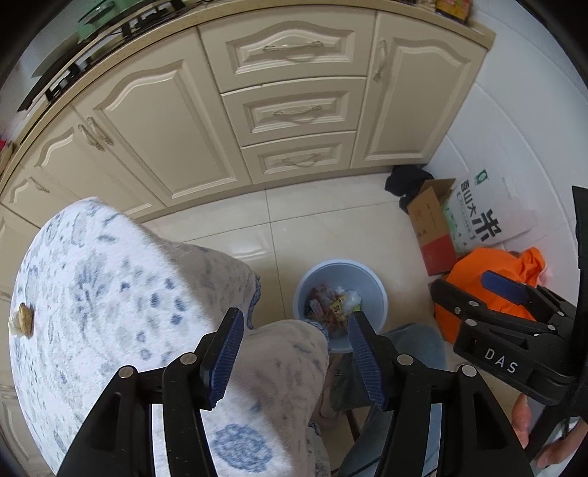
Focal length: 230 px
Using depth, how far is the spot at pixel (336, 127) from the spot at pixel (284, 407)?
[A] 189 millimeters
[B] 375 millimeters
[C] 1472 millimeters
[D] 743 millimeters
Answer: [D] 743 millimeters
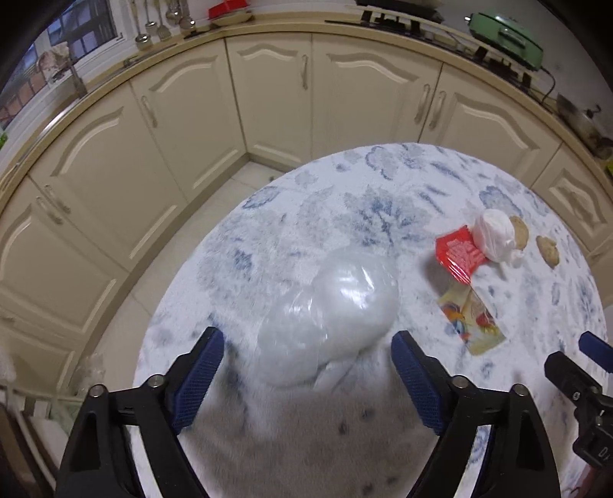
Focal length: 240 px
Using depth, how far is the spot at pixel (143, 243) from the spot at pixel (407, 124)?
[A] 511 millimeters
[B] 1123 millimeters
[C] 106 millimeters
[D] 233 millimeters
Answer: [B] 1123 millimeters
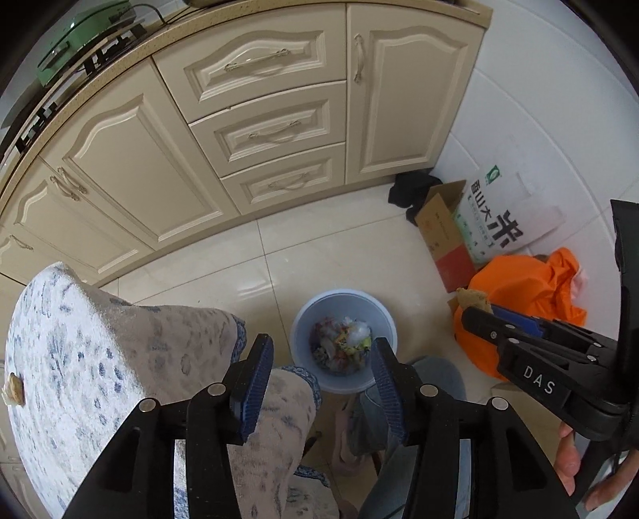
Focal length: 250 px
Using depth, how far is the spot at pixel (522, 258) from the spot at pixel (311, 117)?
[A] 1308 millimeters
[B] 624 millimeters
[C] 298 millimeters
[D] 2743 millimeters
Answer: [B] 624 millimeters
